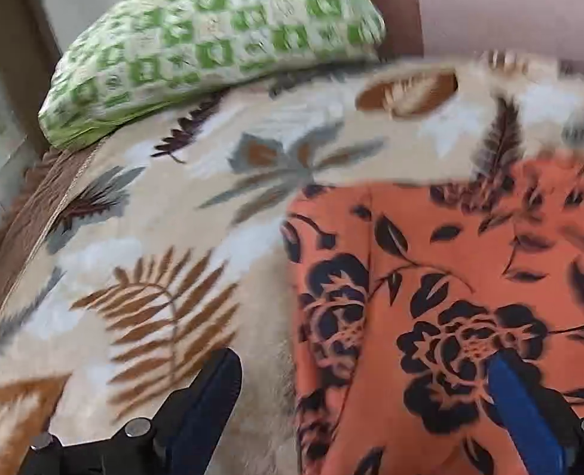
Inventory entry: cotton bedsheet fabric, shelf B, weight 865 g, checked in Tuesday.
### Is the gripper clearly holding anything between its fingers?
No, nothing clearly held

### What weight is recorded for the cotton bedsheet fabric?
The recorded weight is 865 g.

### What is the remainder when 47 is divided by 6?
The remainder is 5, because 6 times 7 is 42.

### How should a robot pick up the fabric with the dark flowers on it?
Pinch it gently by a fold or edge and lift slowly so it doesn't snag or drag the bedding.

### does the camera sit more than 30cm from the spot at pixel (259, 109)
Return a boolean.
True

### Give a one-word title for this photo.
Bedding

